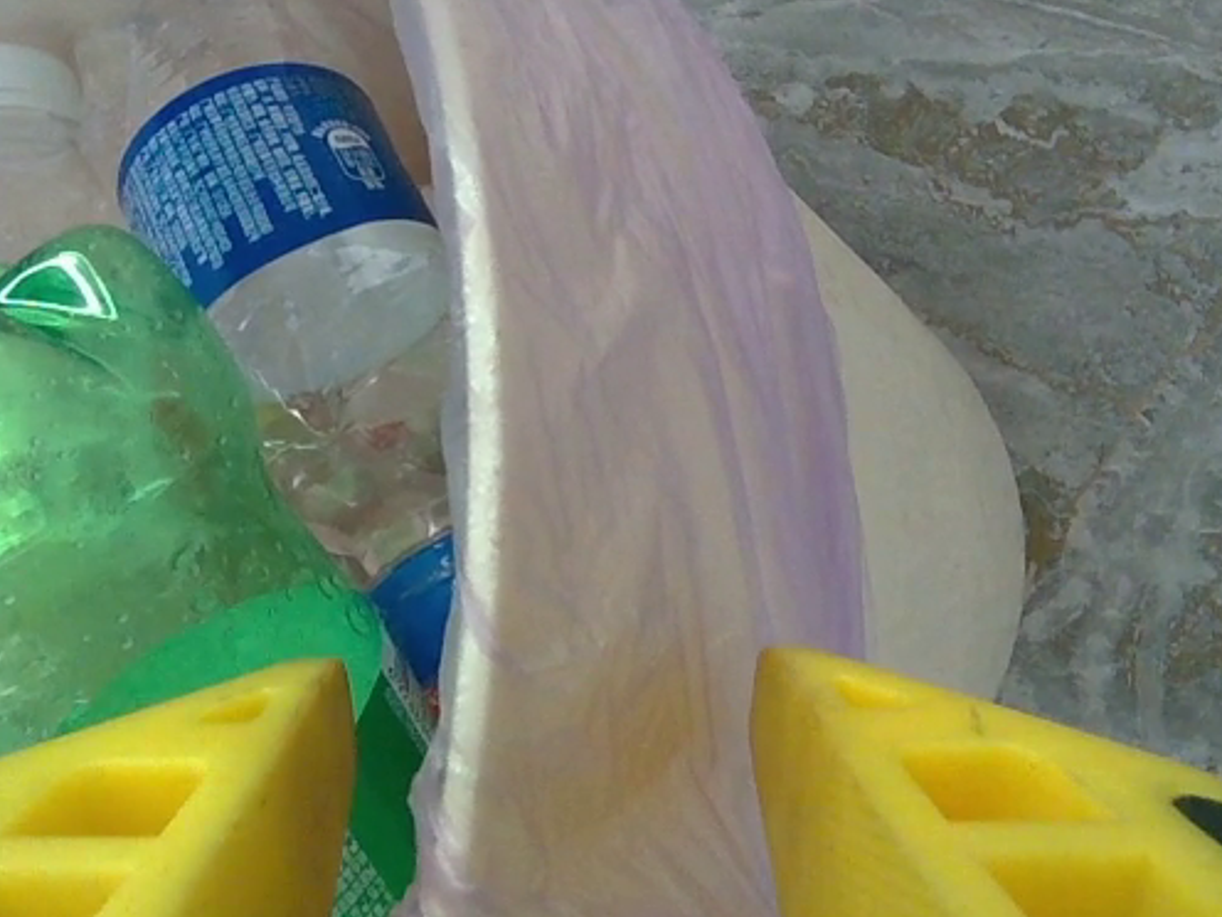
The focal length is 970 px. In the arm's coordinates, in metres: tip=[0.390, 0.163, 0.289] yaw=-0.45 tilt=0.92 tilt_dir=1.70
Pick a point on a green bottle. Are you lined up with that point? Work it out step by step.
Green bottle: pixel (23, 531)
Spot straight below the gripper: (1051, 634)
Gap right in the image ≈ -0.061 m
Gap up in the image ≈ 0.018 m
Image right, in the arm's axes = (cos(yaw), sin(yaw)) = (cos(-0.45), sin(-0.45)) = (0.900, -0.435)
Image up, in the arm's axes = (-sin(yaw), cos(yaw)) = (0.435, 0.900)
Move = gap right × image right + gap up × image up = -0.061 × (0.900, -0.435) + 0.018 × (0.435, 0.900) = (-0.047, 0.043) m
New position = tip + move = (0.390, 0.163) + (-0.047, 0.043) = (0.343, 0.206) m
Distance to move = √((-0.047)² + 0.043²) = 0.064 m
Lined up (within 0.02 m)? 0.064 ≥ 0.02, so no
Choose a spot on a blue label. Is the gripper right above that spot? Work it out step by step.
Blue label: pixel (269, 158)
Spot straight below the gripper: (1051, 634)
Gap right in the image ≈ -0.075 m
Gap up in the image ≈ 0.089 m
Image right, in the arm's axes = (cos(yaw), sin(yaw)) = (cos(-0.45), sin(-0.45)) = (0.900, -0.435)
Image up, in the arm's axes = (-sin(yaw), cos(yaw)) = (0.435, 0.900)
Move = gap right × image right + gap up × image up = -0.075 × (0.900, -0.435) + 0.089 × (0.435, 0.900) = (-0.029, 0.113) m
New position = tip + move = (0.390, 0.163) + (-0.029, 0.113) = (0.361, 0.276) m
Distance to move = √((-0.029)² + 0.113²) = 0.117 m
Lined up (within 0.02 m)? 0.117 ≥ 0.02, so no
